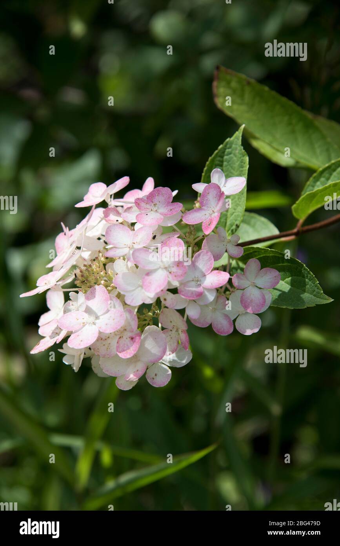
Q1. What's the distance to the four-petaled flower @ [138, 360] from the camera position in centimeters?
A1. around 38.8 cm

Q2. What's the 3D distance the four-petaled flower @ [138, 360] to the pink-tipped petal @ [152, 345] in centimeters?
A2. around 1.3 cm

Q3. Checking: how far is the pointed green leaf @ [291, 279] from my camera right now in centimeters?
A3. around 39.9 cm

